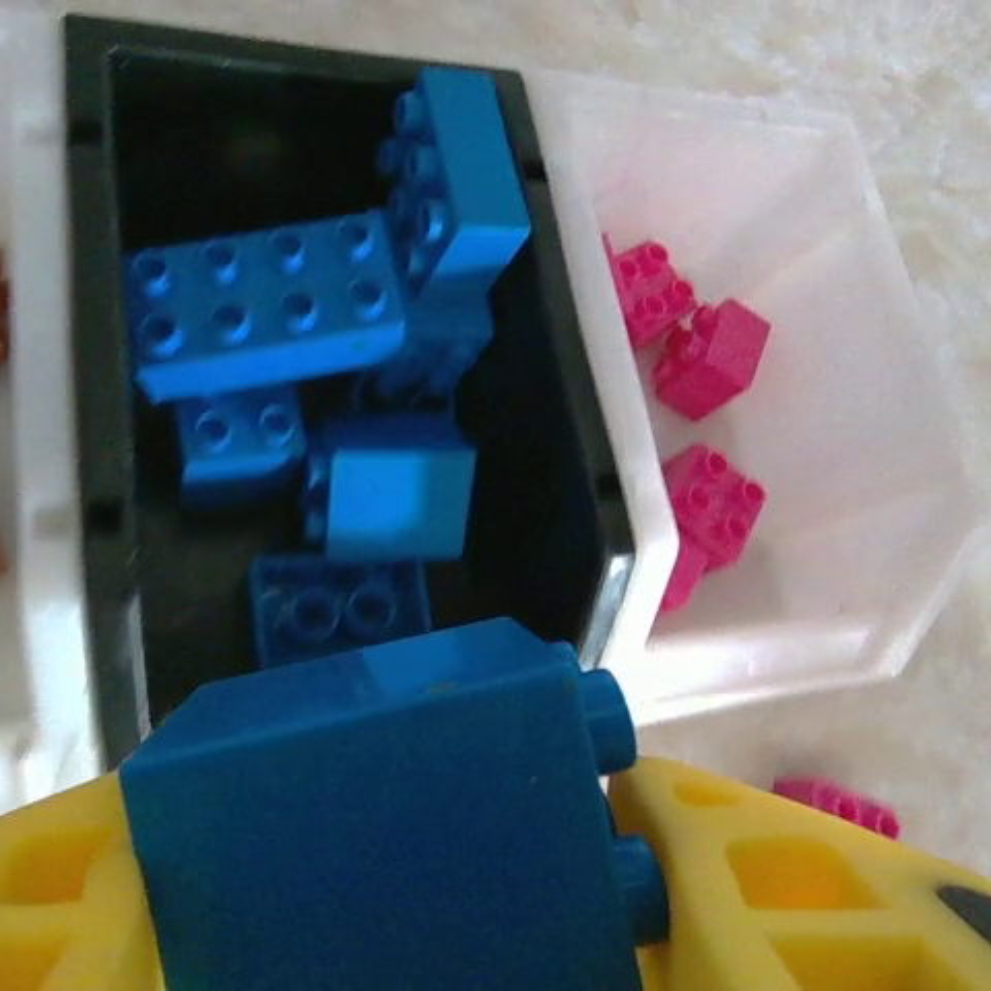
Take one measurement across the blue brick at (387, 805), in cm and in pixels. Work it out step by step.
Physical size ≈ 4.1 cm
Opposite edges: (126, 805), (603, 805)
Apparent size = 603 − 126 = 477 px
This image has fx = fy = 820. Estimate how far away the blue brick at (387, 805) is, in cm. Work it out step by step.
Depth = focal length × physical size / apparent size = 820 × 4.1 / 477 = 7.0 cm
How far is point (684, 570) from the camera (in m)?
0.249
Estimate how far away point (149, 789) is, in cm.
6.7
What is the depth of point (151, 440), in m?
0.213
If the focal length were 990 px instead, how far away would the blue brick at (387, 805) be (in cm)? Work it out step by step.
Depth = focal length × physical size / apparent size = 990 × 4.1 / 477 = 8.5 cm
